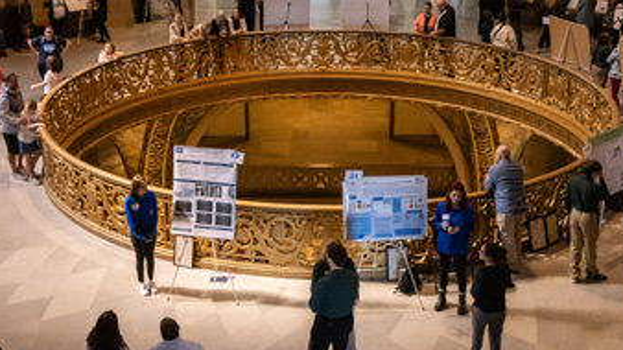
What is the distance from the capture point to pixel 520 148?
2121cm

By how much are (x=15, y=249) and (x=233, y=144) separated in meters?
12.8

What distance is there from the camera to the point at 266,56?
17236 millimetres

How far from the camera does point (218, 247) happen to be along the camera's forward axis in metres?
10.9

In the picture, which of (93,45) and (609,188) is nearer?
(609,188)

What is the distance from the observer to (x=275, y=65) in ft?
56.9

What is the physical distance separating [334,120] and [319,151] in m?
1.26

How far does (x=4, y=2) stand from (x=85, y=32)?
1.69 m

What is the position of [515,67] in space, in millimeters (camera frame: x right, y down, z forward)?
(3167, -1679, 15869)

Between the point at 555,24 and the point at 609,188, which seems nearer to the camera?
the point at 609,188

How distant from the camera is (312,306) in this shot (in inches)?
326

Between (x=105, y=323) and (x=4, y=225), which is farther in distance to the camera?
(x=4, y=225)

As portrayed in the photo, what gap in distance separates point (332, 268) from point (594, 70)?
968cm

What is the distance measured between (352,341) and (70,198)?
474 centimetres

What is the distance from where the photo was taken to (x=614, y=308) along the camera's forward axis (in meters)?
10.0

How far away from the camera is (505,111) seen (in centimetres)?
1615

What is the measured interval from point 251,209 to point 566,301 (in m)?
3.29

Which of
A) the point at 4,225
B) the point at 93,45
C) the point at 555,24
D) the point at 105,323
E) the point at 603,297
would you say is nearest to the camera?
the point at 105,323

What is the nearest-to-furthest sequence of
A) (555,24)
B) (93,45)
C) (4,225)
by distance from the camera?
(4,225) < (555,24) < (93,45)

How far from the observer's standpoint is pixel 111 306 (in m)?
10.2

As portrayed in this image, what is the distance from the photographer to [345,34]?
17.4 meters

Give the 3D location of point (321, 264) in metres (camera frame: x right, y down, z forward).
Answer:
(0.08, 0.72, 8.30)

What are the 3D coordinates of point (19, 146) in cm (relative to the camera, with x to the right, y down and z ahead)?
(-380, -38, 1340)
